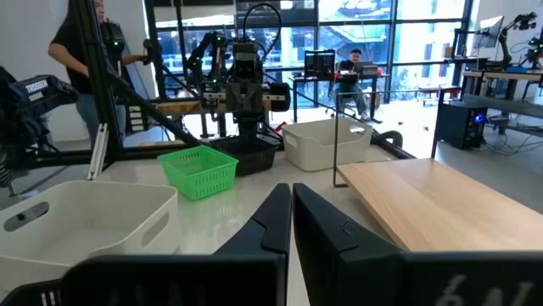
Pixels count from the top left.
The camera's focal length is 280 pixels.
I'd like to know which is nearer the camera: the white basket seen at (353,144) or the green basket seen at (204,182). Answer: the green basket
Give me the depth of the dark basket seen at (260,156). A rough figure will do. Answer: 62 centimeters
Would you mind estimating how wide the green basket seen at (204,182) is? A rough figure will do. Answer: 14 centimeters
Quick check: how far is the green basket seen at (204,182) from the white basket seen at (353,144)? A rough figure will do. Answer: 34 centimeters
